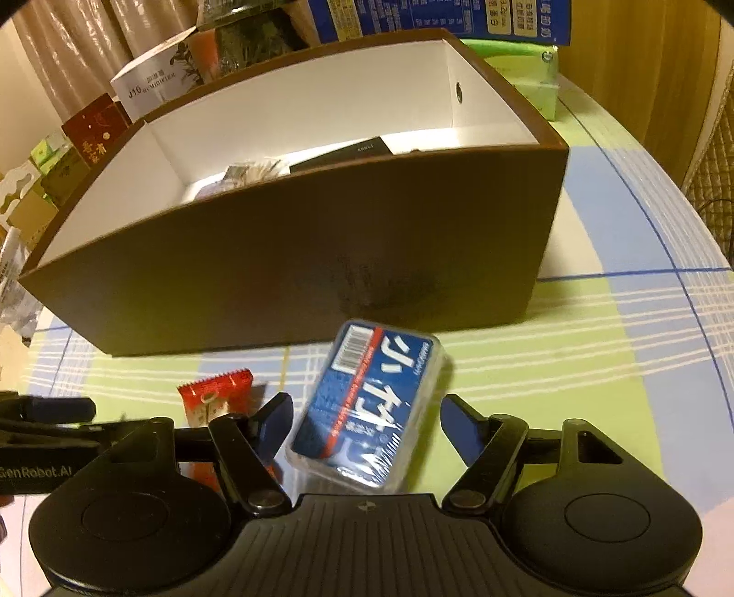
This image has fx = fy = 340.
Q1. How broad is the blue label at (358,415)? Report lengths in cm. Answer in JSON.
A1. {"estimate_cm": 3.8}

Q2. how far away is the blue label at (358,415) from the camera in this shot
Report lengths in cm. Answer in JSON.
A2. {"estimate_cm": 12.6}

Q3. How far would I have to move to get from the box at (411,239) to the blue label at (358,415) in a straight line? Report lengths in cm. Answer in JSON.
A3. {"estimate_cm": 7.3}

